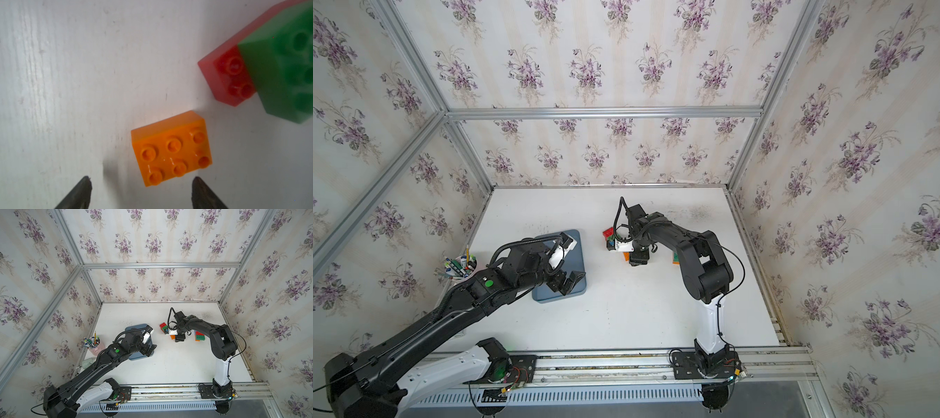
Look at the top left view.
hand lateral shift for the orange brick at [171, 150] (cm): 2.0 to the right
